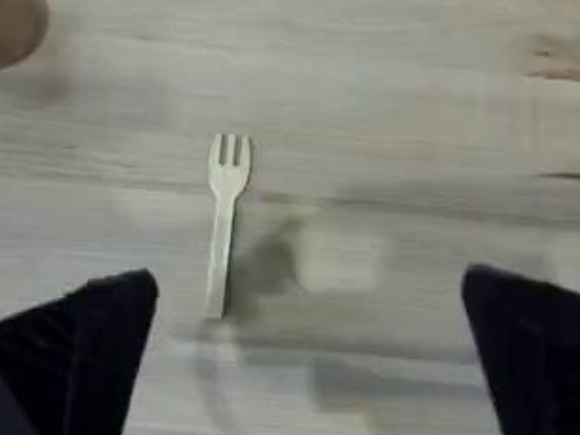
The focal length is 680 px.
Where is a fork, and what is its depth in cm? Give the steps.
Position in the image: (231, 145)
Edges: (226, 296), (230, 135)
Apparent size = sqrt((230 - 226)^2 + (296 - 135)^2) = 161 px
Actual size: about 9.8 cm
Distance from the camera = focal length * actual size / apparent size = 680 * 9.8 / 161 = 41.4 cm
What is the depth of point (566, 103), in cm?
41.5
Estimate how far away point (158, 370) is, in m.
0.414
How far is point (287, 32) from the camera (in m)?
0.414
